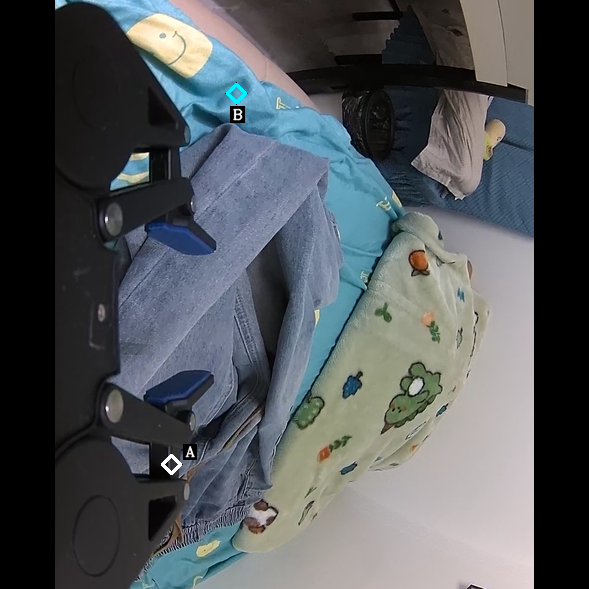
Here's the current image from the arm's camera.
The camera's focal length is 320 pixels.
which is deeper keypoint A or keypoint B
keypoint B
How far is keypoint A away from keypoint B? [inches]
10
